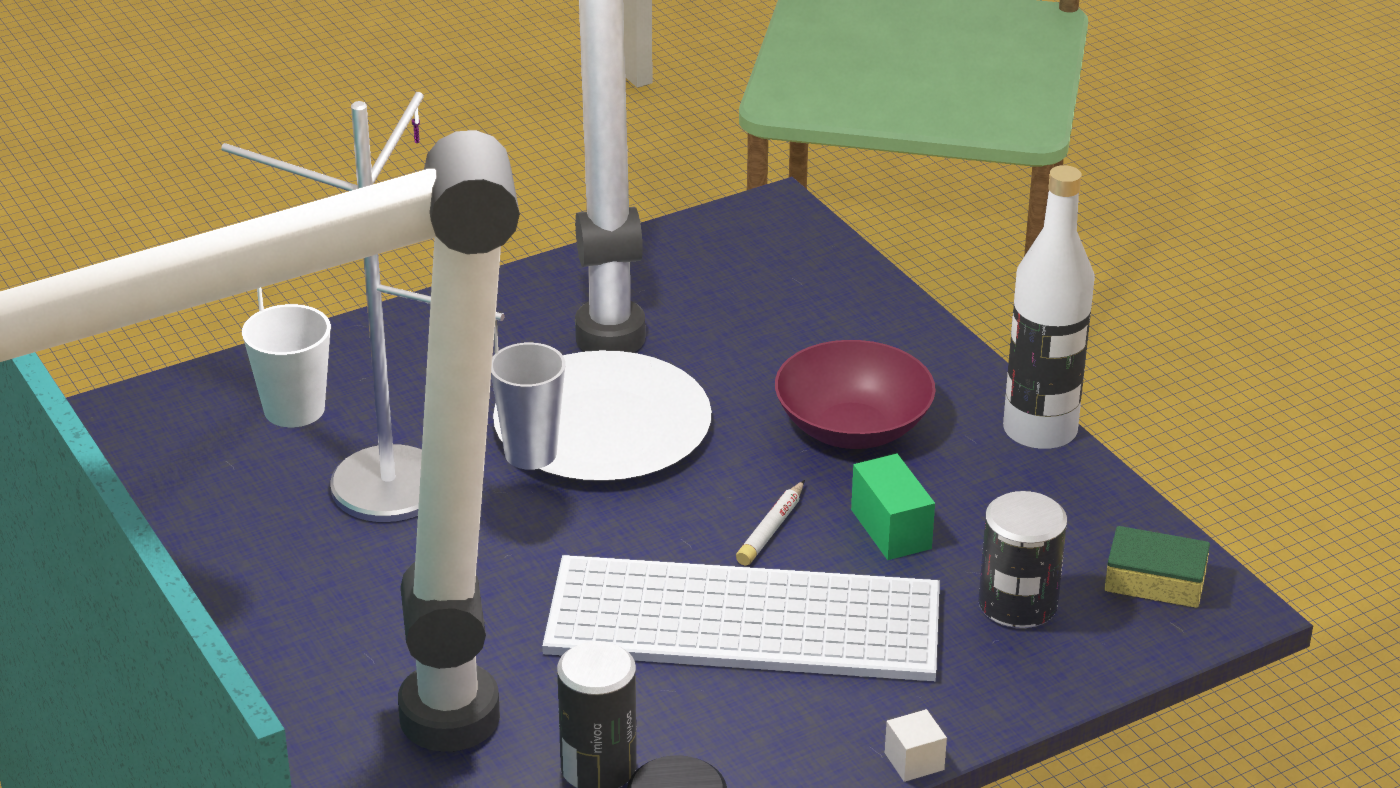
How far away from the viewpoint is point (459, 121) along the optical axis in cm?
445.9

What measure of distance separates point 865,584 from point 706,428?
28.2 centimetres

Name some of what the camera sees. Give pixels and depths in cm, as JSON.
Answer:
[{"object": "marker", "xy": [769, 525], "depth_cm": 259.1}, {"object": "plate", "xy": [625, 416], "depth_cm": 275.1}]

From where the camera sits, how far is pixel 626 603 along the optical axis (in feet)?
8.18

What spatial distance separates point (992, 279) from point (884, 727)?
1.79 meters

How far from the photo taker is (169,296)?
2055 mm

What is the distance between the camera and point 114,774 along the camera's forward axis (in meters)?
2.39

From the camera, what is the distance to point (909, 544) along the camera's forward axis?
8.440 ft

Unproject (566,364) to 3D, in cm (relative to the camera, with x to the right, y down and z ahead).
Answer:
(-13.9, -3.1, 280.3)

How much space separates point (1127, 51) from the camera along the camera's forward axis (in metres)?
4.67

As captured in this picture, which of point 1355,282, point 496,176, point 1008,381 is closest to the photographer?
point 496,176

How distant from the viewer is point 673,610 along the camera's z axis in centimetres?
248.6

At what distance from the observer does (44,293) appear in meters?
2.05

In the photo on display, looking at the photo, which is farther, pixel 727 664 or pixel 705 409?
pixel 705 409

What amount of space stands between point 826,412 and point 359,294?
144.5 cm

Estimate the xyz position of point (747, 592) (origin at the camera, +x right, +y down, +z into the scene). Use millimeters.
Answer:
(44, 185, 2512)

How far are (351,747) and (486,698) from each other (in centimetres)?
12.6

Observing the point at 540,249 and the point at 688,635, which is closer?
the point at 688,635
